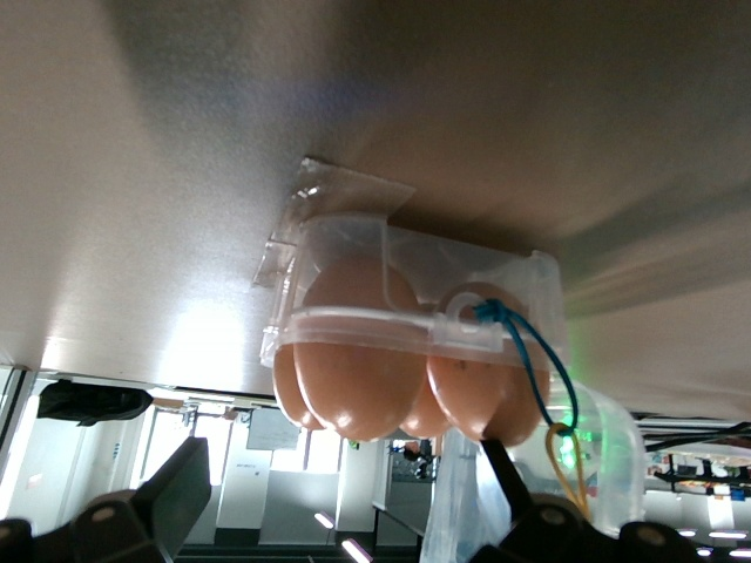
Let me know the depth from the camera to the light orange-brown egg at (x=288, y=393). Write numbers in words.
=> sixteen centimetres
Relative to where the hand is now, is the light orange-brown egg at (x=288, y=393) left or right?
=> left
